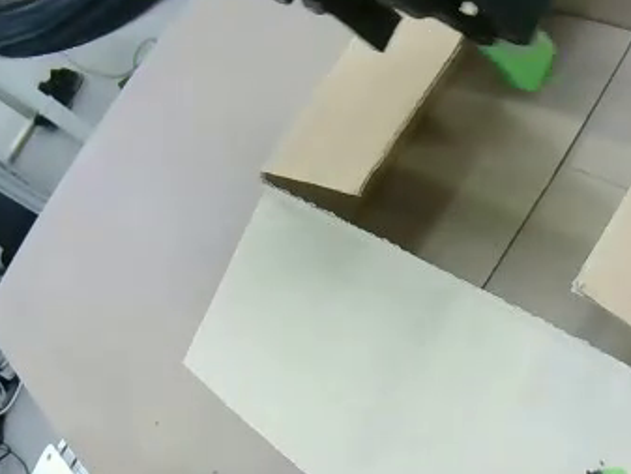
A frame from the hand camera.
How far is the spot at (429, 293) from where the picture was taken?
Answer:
About 332 millimeters
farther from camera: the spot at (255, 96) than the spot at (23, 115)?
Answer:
No
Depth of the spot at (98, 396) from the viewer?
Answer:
About 582 millimeters
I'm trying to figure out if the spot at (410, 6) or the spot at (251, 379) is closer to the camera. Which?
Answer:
The spot at (410, 6)
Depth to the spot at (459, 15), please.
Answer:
About 225 millimeters
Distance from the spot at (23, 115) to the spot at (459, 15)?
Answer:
About 2942 millimeters
